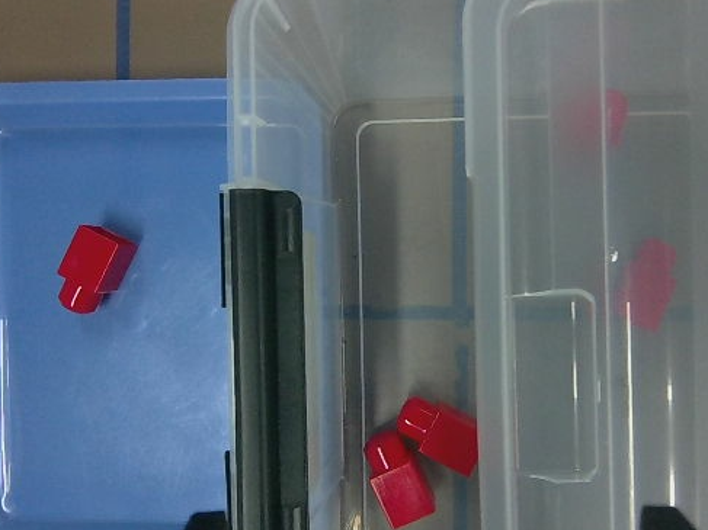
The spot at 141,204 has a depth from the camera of 47.6 centimeters.
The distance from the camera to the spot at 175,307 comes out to 47.3 centimeters.
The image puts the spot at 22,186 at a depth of 48.3 centimeters.
